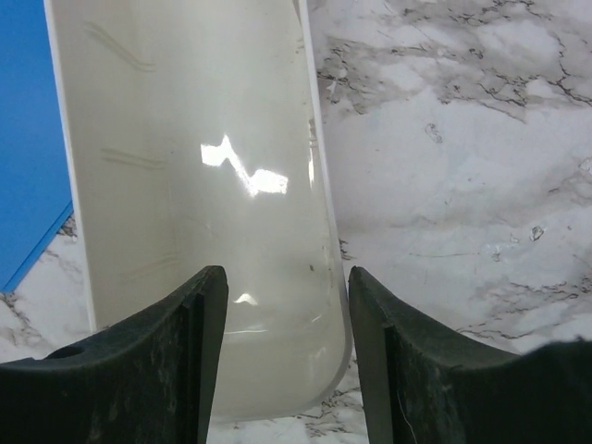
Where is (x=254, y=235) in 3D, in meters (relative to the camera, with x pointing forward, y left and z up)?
(0.228, 0.023, -0.008)

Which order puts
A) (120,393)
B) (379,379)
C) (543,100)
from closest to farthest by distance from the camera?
1. (120,393)
2. (379,379)
3. (543,100)

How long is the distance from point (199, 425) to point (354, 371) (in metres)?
0.142

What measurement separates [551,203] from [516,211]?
0.019 m

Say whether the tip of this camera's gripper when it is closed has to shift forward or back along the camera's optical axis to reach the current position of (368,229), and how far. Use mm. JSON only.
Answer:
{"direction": "forward", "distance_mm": 77}

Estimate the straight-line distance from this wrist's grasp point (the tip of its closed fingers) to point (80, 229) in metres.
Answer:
0.081

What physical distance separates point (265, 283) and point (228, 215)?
0.044 metres

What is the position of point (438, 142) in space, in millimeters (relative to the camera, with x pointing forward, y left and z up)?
(220, -79, 44)

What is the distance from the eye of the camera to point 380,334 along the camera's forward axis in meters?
0.086

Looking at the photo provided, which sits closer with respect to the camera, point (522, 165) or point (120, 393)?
point (120, 393)

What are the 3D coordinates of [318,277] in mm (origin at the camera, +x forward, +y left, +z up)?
(227, -13, -32)

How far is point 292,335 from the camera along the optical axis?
0.227 meters

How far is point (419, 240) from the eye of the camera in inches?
8.82

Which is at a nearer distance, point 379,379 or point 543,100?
point 379,379

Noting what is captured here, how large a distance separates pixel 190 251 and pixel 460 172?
157 mm

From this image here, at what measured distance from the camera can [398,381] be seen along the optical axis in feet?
0.235

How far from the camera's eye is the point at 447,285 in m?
0.224

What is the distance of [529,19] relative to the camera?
0.698 ft

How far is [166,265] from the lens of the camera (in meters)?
0.219

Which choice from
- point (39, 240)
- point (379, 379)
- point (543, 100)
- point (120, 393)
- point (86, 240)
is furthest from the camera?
point (39, 240)

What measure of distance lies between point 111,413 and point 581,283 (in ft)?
0.800

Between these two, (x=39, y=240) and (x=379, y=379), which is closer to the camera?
(x=379, y=379)

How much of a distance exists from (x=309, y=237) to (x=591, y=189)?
0.156m

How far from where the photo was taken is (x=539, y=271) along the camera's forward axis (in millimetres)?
220

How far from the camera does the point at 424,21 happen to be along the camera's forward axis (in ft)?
0.713

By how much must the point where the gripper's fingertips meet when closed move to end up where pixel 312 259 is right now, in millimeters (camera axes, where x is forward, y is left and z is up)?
(77, -13, -1)

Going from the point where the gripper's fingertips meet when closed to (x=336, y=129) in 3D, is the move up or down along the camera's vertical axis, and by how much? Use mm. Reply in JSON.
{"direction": "up", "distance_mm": 71}
